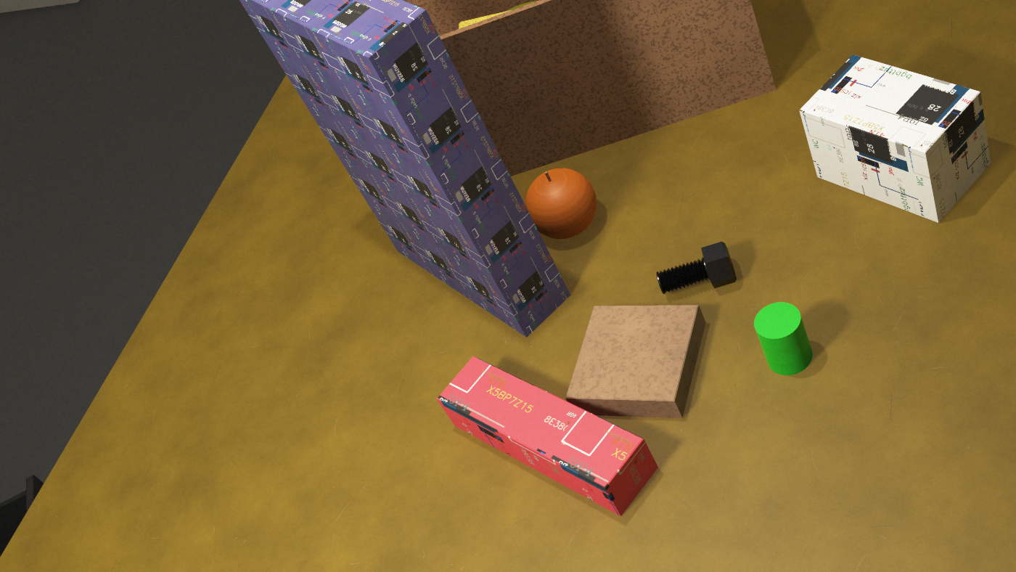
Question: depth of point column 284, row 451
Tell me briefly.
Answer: That's 109.0 cm.

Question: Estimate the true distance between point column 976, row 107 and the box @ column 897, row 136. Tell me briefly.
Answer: Close to 6.5 cm.

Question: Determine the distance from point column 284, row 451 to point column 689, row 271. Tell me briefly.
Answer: About 37.6 cm apart.

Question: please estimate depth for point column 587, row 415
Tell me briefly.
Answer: 94.5 cm from the camera.

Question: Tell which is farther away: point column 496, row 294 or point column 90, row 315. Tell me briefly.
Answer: Point column 90, row 315 is further away.

